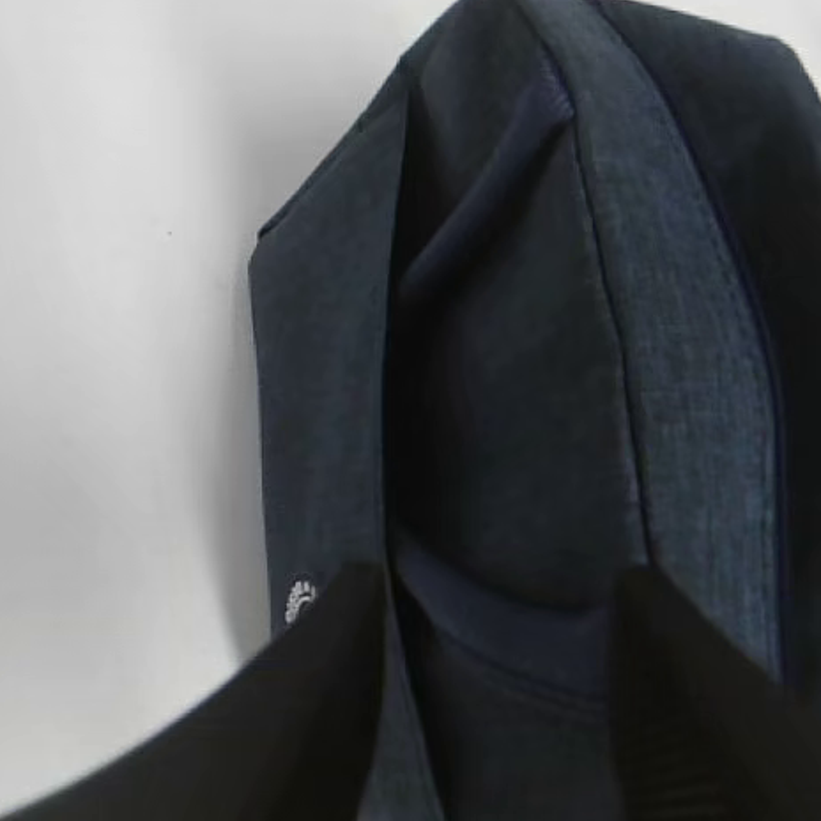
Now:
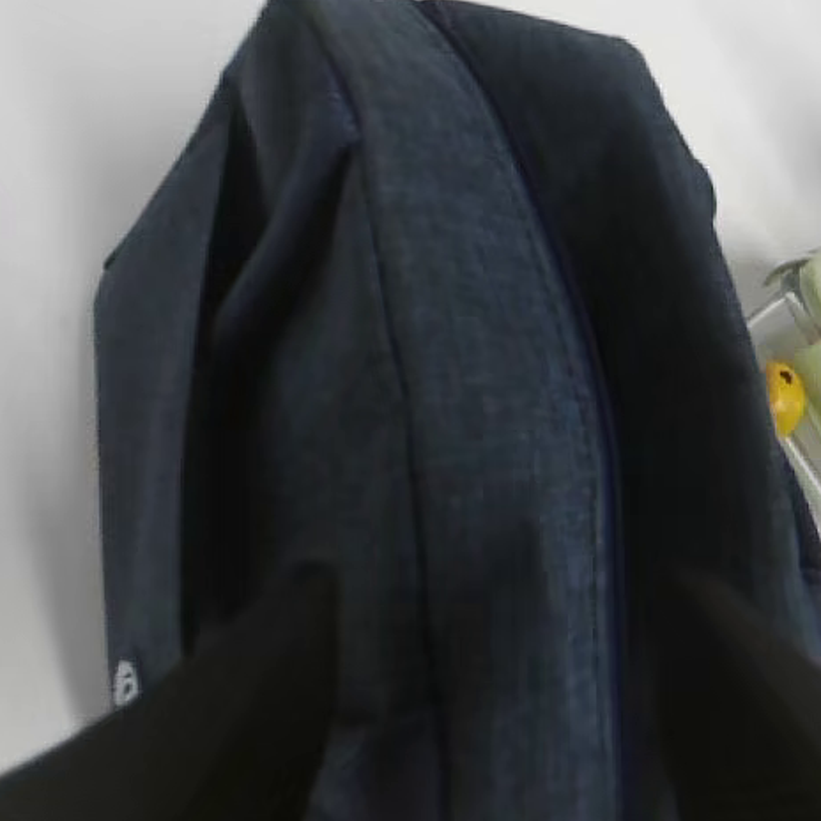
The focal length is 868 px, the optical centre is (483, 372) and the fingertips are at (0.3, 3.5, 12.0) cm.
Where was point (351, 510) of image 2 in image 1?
[560, 438]
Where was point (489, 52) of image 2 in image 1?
[650, 46]
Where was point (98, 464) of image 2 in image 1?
[259, 415]
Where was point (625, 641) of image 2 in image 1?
[786, 575]
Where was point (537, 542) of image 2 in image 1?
[724, 476]
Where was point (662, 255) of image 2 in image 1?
[820, 237]
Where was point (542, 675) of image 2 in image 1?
[728, 589]
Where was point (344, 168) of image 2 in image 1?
[553, 142]
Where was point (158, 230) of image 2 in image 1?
[328, 200]
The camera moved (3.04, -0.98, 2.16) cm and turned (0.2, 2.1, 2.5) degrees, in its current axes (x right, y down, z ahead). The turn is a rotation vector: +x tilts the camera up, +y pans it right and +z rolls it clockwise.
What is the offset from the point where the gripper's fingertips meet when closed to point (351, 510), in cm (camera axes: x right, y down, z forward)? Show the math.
Match in image 1: (560, 438)
Lens distortion: small
Without the rotation = (560, 438) rotated by (-0.2, -2.1, -2.5) degrees = (531, 438)
Disparity in x = 531 − 351 = 180 px
Pixels from centre = 531 − 483 = 48 px
Depth = (focal length × move right − pixels from centre × move ahead) / disparity = (868 × 3.04 − 48 × 2.16) / 180 = (2638.72 − 103.68) / 180 = 2535.04 / 180 = 14.1 cm
Right of the camera = (x − centre x) × depth / focal length = (351 − 483) × 14.1 / 868 = -2.1 cm
Down from the camera = (y − centre y) × depth / focal length = (510 − 372) × 14.1 / 868 = 2.2 cm
From the fingertips = (right, down, depth) − fingertips = (-2.1, 2.2, 14.1) − (0.3, 3.5, 12.0) = (-2.4, -1.3, 2.1) cm
Would closing now pinch that exact spot? no
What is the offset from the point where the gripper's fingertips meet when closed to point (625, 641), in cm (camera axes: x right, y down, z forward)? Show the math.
Match in image 1: (786, 575)
Lens distortion: small
Without the rotation = (786, 575) rotated by (-0.2, -2.1, -2.5) degrees = (759, 563)
Disparity in x = 759 − 625 = 134 px
Pixels from centre = 759 − 483 = 276 px
Depth = (focal length × move right − pixels from centre × move ahead) / disparity = (868 × 3.04 − 276 × 2.16) / 134 = (2638.72 − 596.16) / 134 = 2042.56 / 134 = 15.2 cm
Right of the camera = (x − centre x) × depth / focal length = (625 − 483) × 15.2 / 868 = 2.5 cm
Down from the camera = (y − centre y) × depth / focal length = (641 − 372) × 15.2 / 868 = 4.7 cm
From the fingertips = (right, down, depth) − fingertips = (2.5, 4.7, 15.2) − (0.3, 3.5, 12.0) = (2.2, 1.2, 3.2) cm
Would closing now pinch that exact spot? no
